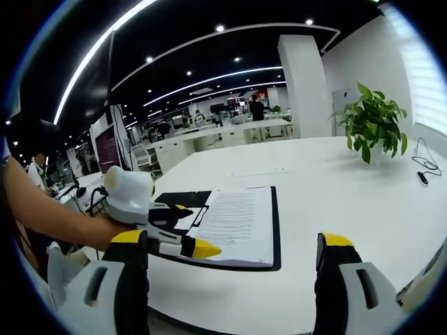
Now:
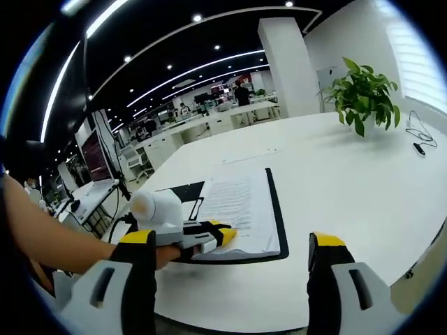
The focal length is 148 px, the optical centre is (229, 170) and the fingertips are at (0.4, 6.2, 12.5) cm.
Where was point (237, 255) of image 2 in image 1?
[234, 262]
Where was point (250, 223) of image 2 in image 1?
[250, 235]
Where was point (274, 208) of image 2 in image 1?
[274, 223]
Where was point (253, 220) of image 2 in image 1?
[253, 232]
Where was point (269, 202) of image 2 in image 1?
[270, 218]
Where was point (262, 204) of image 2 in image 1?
[264, 219]
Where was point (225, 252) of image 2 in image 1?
[224, 258]
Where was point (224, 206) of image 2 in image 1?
[227, 216]
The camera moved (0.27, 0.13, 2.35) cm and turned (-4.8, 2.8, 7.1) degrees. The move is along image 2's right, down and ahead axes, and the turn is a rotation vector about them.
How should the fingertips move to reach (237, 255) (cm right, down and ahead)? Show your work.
Same point in image 1: (234, 262)
Lens distortion: too large to triangulate
Estimated depth: about 23.2 cm
Right of the camera: about 1.4 cm
Down from the camera: about 15.0 cm
From the fingertips = (right, down, depth) - fingertips = (1.4, 15.0, 23.2) - (0.4, 6.2, 12.5) = (1.0, 8.8, 10.7) cm
Would the fingertips close on that exact spot? no
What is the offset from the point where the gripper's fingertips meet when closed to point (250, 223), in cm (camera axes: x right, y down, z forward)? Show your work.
Same point in image 1: (250, 235)
Lens distortion: small
Without the rotation = (250, 235) rotated by (4.8, -2.8, -7.1) degrees = (249, 218)
Disparity in y = 218 - 223 = -5 px, too small to triangulate
Estimated depth: about 29.0 cm
Right of the camera: about 4.3 cm
Down from the camera: about 11.0 cm
From the fingertips = (right, down, depth) - fingertips = (4.3, 11.0, 29.0) - (0.4, 6.2, 12.5) = (3.9, 4.8, 16.5) cm
Would the fingertips close on that exact spot? no
